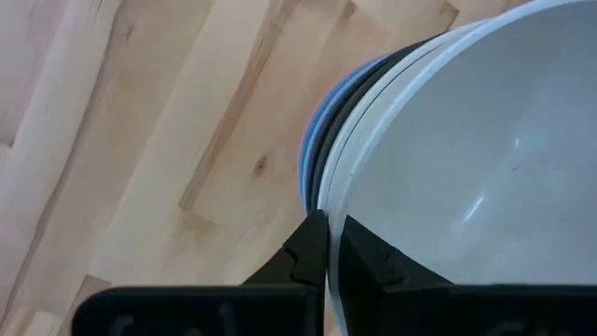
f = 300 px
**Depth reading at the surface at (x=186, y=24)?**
The camera is 0.231 metres from the surface at (x=186, y=24).

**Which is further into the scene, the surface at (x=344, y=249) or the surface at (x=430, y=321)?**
The surface at (x=344, y=249) is more distant.

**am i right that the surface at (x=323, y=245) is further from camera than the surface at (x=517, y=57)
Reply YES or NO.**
NO

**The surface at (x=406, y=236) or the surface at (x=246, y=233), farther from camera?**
That's the surface at (x=246, y=233).

